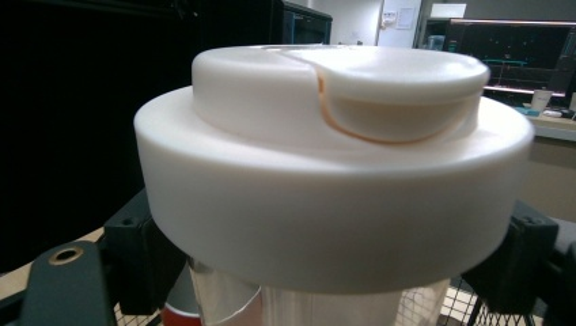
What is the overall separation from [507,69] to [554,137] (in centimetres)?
51.8

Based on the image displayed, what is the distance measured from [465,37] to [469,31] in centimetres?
2.9

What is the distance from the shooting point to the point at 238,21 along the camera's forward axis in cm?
107.6

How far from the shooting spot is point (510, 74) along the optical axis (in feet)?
4.98

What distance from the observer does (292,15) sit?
131.2 cm

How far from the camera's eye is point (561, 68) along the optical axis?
4.712ft

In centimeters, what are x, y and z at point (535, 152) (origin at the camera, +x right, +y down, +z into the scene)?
(104.6, -4.1, 123.3)

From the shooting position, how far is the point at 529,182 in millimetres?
1280

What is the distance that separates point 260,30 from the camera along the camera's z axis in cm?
117.2

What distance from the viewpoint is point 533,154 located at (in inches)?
48.75

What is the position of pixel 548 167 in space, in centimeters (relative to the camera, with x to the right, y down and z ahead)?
(109.6, 2.1, 123.2)

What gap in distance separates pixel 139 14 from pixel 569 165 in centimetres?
163.7

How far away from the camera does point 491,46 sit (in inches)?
59.46

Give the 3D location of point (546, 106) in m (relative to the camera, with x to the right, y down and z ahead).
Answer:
(1.247, -0.270, 1.409)

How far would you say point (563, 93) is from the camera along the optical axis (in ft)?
4.79
